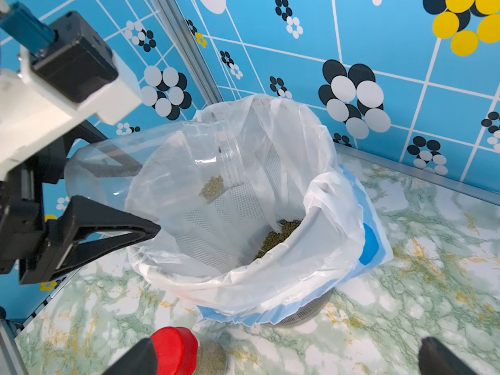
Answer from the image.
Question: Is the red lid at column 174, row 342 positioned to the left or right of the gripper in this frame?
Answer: left

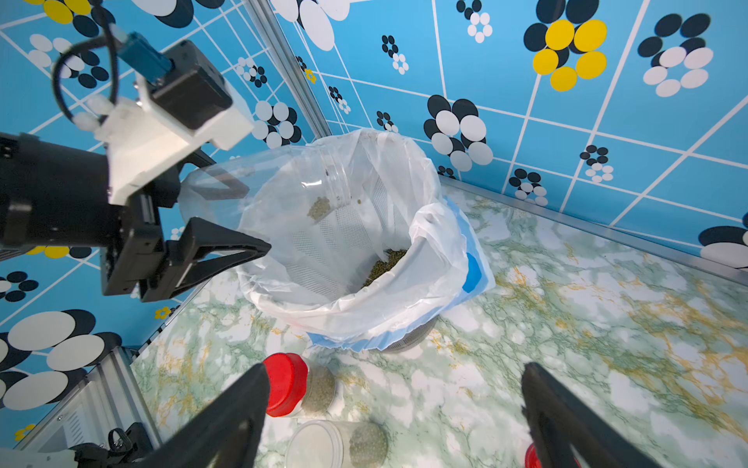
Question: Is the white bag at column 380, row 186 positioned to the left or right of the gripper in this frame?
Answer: left

